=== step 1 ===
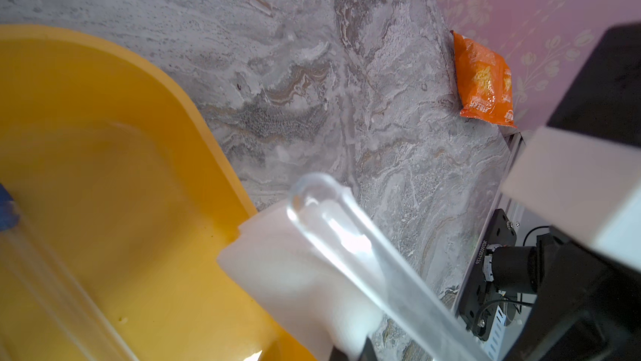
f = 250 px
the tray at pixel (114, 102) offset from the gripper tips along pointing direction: 0.09 m.
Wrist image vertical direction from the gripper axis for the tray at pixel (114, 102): Up.
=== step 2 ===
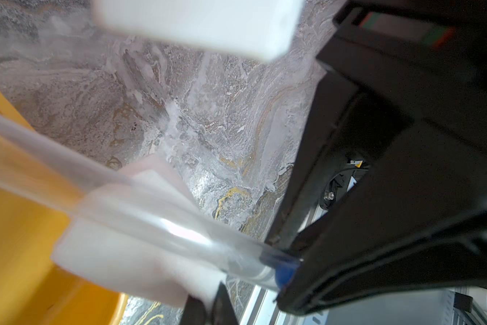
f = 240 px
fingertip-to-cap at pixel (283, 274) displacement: 0.03 m to the right; 0.01 m up; 0.00 m forward.
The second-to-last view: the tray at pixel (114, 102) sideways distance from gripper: 0.14 m to the left.
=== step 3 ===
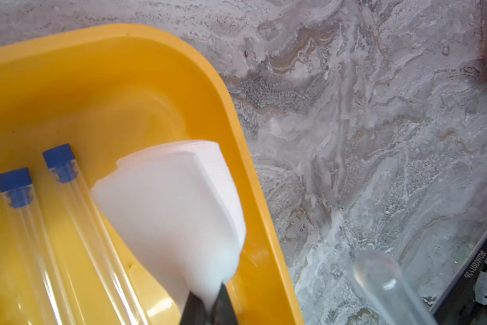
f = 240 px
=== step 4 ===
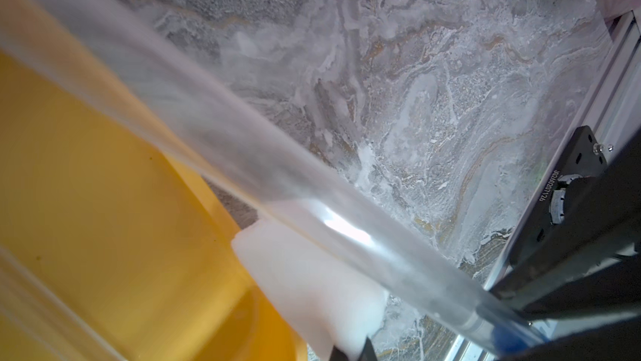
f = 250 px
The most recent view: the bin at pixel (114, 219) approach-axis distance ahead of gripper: 0.05 m.
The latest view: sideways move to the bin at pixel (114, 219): 0.13 m to the left.
